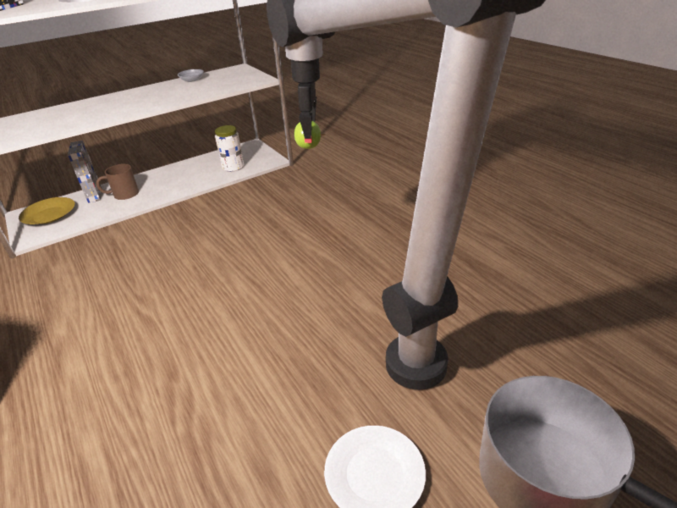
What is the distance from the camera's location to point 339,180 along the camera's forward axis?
5.271ft

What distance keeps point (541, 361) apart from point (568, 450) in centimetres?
19.3

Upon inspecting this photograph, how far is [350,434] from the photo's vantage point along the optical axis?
0.834 meters

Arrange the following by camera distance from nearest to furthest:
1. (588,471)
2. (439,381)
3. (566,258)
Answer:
(588,471) < (439,381) < (566,258)

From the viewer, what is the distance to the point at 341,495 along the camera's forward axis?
753 millimetres

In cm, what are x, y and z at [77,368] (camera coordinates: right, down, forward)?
(-54.3, 23.8, 101.1)

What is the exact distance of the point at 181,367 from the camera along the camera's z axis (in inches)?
39.22

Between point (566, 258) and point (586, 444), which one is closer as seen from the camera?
point (586, 444)

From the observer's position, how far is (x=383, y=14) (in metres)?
0.632

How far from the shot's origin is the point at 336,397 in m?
0.915

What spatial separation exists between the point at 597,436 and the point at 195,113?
201.6 cm

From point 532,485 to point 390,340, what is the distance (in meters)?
0.424

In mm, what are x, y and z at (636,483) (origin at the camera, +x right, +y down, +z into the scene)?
(390, 301, 637)

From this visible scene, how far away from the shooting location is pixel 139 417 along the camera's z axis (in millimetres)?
905

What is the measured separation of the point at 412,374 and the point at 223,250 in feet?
2.163

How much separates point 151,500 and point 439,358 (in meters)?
0.551

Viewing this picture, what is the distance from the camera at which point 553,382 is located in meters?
0.785

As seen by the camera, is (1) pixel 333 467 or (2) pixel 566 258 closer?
(1) pixel 333 467

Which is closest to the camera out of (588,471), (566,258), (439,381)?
(588,471)

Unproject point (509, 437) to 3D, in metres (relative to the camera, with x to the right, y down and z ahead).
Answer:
(0.290, 0.310, 0.824)

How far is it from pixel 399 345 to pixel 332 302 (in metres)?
0.255

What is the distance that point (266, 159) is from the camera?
5.729ft

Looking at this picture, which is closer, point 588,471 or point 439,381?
point 588,471
